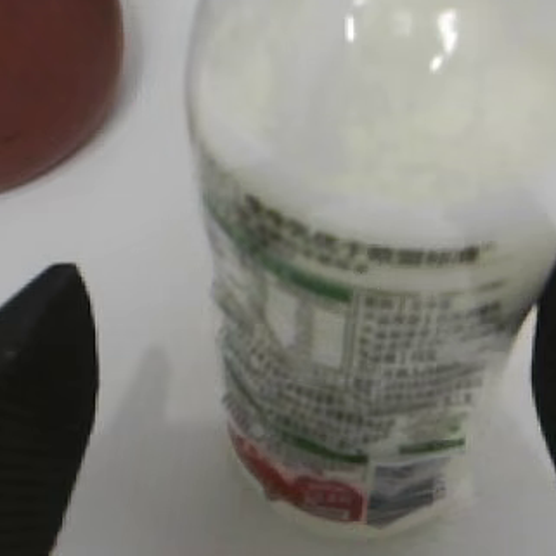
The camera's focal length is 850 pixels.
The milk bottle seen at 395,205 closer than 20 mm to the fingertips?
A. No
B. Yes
A.
